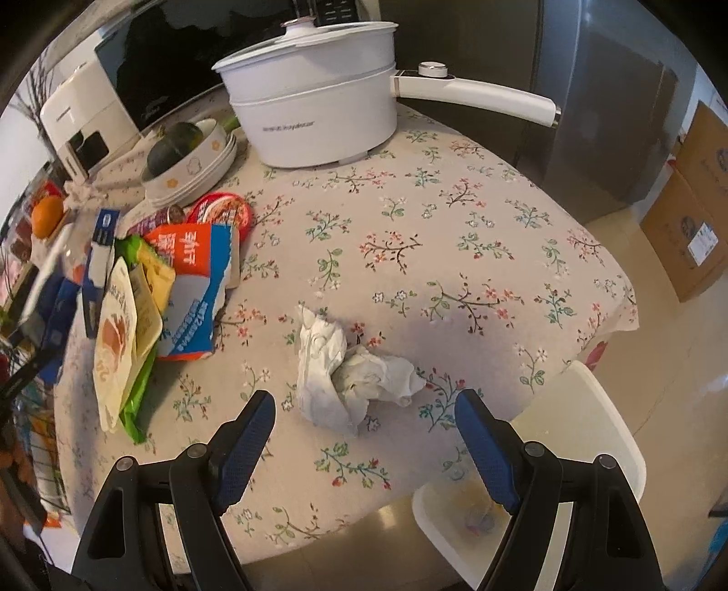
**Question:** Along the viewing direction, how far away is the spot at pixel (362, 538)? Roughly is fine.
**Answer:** 18 cm

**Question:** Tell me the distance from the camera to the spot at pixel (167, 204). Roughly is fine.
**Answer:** 30 cm

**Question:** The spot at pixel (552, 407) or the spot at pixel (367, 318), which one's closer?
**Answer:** The spot at pixel (367, 318)

